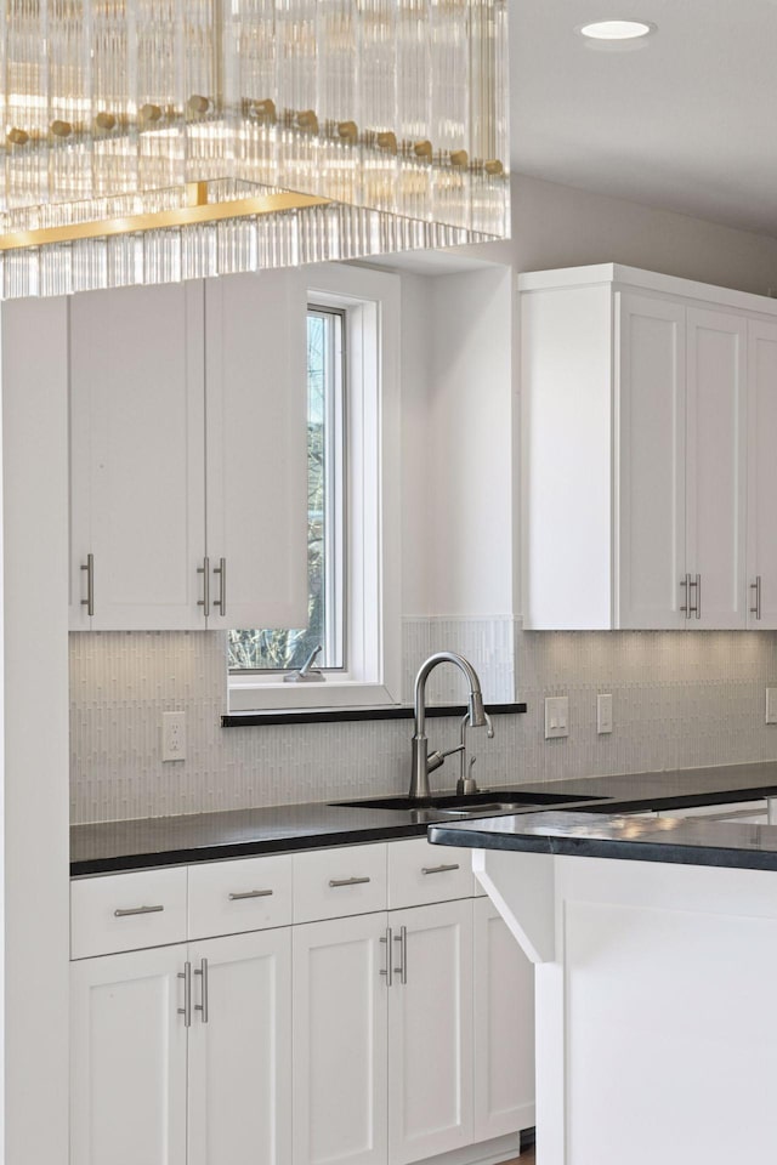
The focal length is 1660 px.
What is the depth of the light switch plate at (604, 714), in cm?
532.8
